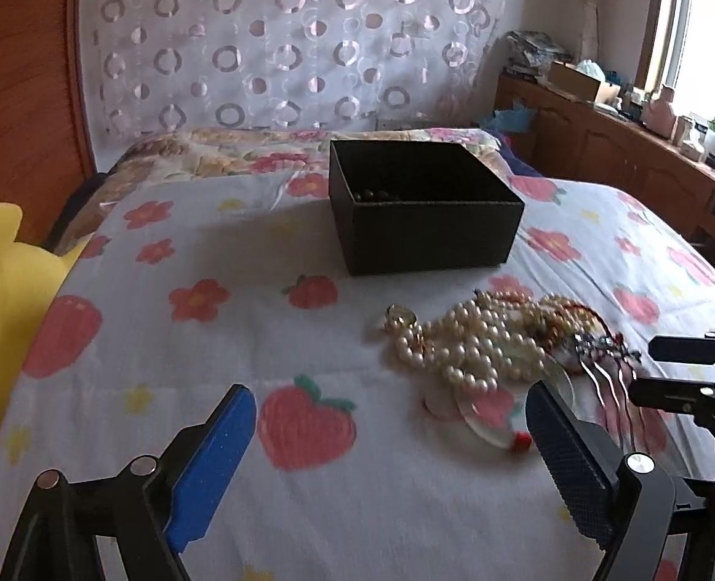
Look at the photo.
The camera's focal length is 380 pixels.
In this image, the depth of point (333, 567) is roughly 0.123 metres.
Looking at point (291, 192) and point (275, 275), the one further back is point (291, 192).
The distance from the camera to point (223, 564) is 0.119 metres.
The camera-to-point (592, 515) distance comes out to 0.059 metres.
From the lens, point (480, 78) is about 1.917 metres away.
